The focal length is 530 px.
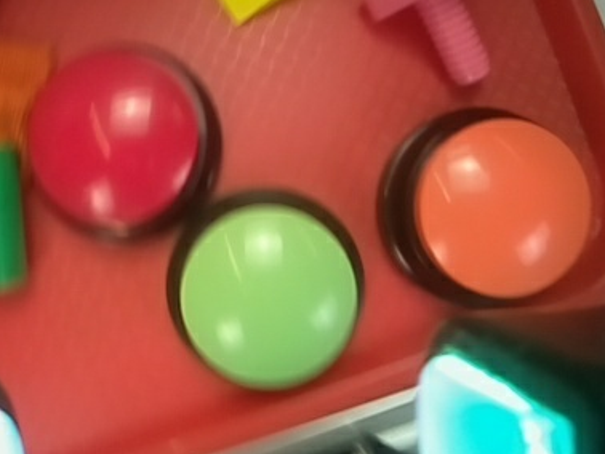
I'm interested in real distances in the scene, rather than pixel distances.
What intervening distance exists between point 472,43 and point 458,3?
0.72 inches

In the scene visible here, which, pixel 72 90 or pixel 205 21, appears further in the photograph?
pixel 205 21

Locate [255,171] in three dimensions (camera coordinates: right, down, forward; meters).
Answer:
(-0.022, -0.026, 0.248)

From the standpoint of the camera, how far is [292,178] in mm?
249

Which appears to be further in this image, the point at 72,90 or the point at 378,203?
the point at 378,203

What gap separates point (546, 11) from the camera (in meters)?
0.26

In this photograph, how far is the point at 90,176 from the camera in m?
0.21

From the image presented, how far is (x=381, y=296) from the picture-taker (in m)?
0.25

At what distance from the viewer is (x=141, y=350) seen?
24.3cm

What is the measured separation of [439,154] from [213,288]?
4.23 inches

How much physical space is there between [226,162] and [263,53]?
5.5cm

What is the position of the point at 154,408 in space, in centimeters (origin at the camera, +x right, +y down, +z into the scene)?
(-6.9, 8.6, 24.4)

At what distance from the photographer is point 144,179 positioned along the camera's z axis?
21.2cm

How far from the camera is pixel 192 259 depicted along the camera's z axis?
8.41 inches

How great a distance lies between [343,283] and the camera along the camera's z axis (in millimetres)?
220

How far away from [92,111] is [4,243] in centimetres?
7.0

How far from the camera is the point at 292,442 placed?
243 millimetres

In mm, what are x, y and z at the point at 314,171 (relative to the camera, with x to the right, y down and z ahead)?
(6, -26, 250)

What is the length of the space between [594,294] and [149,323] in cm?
20.3

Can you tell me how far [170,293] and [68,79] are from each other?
101mm
